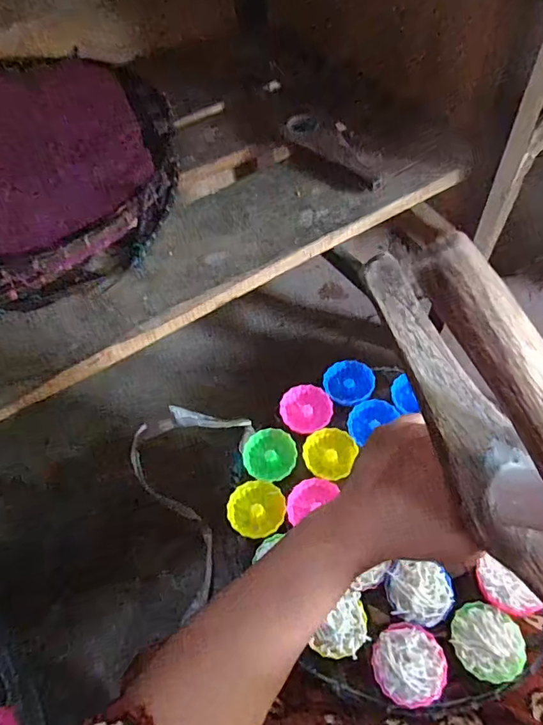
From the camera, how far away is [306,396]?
1.952 ft

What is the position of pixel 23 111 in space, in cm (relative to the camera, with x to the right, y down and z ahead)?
(-29.2, -29.6, 56.4)

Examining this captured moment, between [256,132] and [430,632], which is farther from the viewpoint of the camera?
[256,132]

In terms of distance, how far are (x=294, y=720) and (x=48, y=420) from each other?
0.673 m

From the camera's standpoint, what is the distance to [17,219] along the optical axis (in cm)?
47.3

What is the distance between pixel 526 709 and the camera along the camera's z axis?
1.409 feet

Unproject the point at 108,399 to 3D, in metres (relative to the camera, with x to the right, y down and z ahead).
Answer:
(-0.319, 0.073, 0.938)

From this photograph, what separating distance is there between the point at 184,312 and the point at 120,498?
0.461 metres

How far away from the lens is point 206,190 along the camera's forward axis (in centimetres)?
54.4

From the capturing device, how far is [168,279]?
18.32 inches

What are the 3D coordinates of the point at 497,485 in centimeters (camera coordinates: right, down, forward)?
(12.1, 6.6, 25.6)

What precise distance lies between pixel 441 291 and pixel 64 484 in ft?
2.876

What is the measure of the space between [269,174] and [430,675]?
524 mm

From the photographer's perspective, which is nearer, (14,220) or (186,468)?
(14,220)

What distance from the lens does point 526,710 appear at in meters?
0.429

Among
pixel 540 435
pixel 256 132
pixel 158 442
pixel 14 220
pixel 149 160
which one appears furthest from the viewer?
pixel 158 442

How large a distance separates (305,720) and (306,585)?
28.1cm

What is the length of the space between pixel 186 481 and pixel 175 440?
0.246 feet

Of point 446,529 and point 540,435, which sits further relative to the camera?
point 446,529

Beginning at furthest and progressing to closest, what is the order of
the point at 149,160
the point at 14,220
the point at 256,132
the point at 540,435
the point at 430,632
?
1. the point at 256,132
2. the point at 149,160
3. the point at 14,220
4. the point at 430,632
5. the point at 540,435

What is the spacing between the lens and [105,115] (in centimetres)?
55.0

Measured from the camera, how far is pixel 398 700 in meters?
0.407

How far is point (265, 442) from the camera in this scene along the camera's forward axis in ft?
1.859
